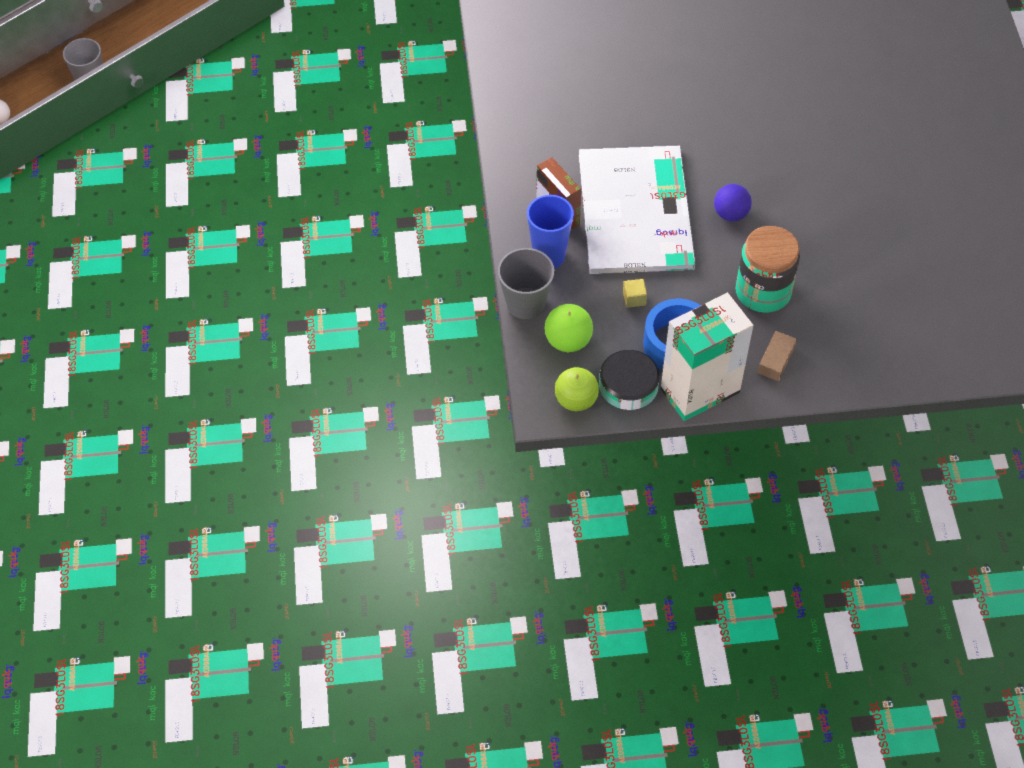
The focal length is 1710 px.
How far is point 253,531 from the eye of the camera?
125.47 inches

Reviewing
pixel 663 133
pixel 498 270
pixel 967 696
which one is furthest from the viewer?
pixel 967 696

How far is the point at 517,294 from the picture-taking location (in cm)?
245.2

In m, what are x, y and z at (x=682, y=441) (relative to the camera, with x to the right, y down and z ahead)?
(0.327, 0.110, 3.286)

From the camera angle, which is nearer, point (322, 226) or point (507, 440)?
point (507, 440)

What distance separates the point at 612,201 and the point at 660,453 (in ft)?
2.56

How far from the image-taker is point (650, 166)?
2.66 metres

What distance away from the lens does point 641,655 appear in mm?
3051

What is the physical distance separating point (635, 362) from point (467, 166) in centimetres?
131.6

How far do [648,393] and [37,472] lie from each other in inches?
54.68

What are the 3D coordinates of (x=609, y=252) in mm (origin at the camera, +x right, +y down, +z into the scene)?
(146, -197, 2569)

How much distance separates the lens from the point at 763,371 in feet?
8.06

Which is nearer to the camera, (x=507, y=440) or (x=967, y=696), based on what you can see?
(x=967, y=696)

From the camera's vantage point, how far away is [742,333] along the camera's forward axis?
2.31m

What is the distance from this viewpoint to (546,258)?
2481 millimetres

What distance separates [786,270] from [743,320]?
0.583ft

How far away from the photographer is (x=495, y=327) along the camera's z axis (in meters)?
3.43
